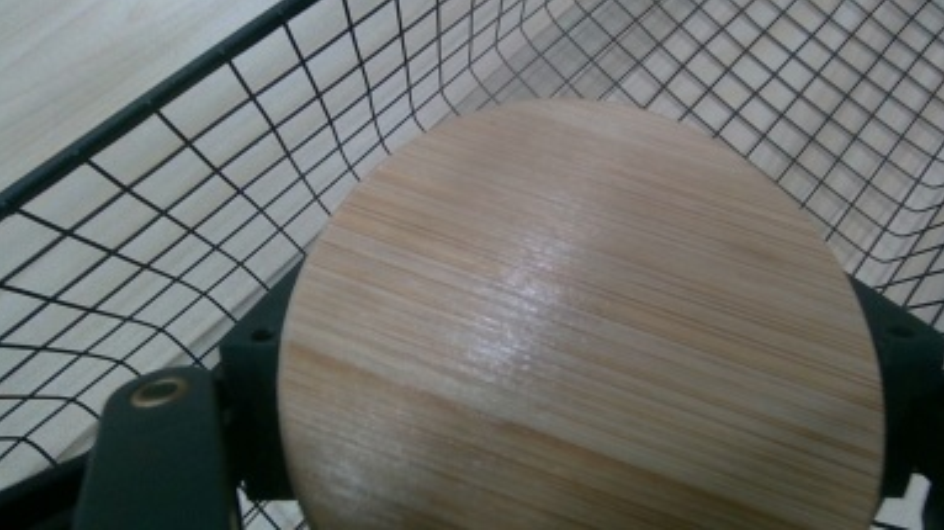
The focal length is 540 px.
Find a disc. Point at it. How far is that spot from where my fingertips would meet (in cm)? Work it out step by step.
Where the fingertips would meet: pixel (548, 270), depth ≈ 11.4 cm
Disc: pixel (573, 309), depth ≈ 6.6 cm
Ahead = object depth − fingertip depth = 6.6 − 11.4 = -4.8 cm
Right of the fingertips ≈ -0.1 cm
Down from the fingertips ≈ 0.2 cm
Straight-line distance = √(ahead² + right² + down²) = √((-4.8)² + (-0.1)² + 0.2²) = 4.8 cm
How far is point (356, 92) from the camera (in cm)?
18.1
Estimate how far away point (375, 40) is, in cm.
18.8
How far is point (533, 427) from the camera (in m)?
0.06
